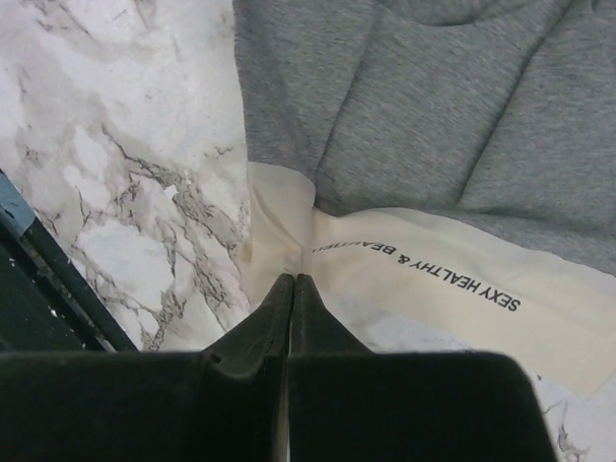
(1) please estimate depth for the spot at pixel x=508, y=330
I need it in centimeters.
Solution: 22.1
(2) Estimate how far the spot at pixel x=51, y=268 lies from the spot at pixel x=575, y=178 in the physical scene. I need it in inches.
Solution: 11.3
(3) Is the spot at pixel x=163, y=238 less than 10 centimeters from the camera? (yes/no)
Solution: No
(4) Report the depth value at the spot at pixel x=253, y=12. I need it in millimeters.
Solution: 170
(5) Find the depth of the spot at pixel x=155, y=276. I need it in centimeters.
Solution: 22.1
